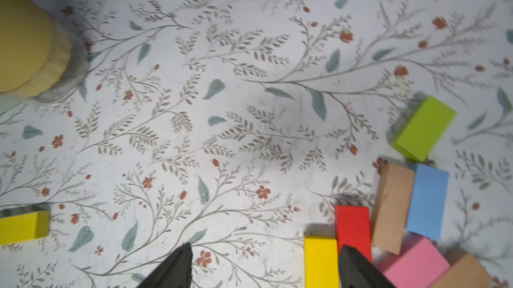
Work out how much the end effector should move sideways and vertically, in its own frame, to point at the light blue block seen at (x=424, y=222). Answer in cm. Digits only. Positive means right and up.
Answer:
(+14.2, -4.9)
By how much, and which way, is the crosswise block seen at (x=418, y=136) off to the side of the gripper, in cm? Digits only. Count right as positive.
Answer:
+14.8
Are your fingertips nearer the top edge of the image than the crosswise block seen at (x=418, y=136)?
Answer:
no
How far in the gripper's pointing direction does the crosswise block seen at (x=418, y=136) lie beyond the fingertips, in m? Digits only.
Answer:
0.114
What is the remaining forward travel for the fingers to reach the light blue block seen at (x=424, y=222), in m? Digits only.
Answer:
0.068
